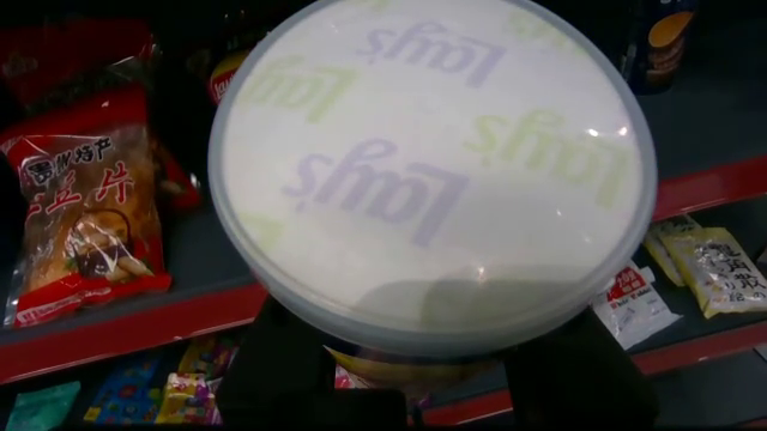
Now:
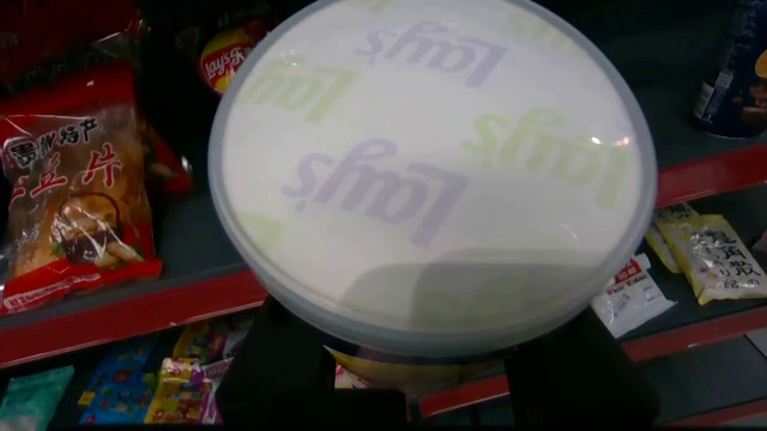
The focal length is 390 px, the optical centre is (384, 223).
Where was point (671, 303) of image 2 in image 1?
[676, 316]
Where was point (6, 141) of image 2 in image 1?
[24, 160]
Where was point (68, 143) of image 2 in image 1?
[83, 161]
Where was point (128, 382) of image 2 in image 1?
[134, 398]
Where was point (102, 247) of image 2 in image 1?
[113, 261]
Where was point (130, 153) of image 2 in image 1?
[141, 171]
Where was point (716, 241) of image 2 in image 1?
[720, 254]
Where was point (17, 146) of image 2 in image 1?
[34, 165]
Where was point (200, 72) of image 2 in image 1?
[210, 92]
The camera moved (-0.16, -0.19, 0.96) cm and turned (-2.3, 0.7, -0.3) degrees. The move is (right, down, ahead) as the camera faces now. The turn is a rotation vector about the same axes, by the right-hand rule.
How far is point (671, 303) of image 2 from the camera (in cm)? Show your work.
Match in image 1: (676, 316)
Lens distortion: small
Corrected for the turn = (676, 316) rotated by (2.3, -0.7, 0.3) degrees = (666, 300)
Disparity in x = 666 - 671 = -5 px, too small to triangulate
Depth by eye ≈ 70.5 cm
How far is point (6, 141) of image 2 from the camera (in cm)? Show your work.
Match in image 1: (24, 160)
Lens distortion: small
Corrected for the turn = (24, 160) rotated by (2.3, -0.7, 0.3) degrees = (13, 141)
Disparity in x = 13 - 6 = 7 px, too small to triangulate
Depth by eye ≈ 45.8 cm
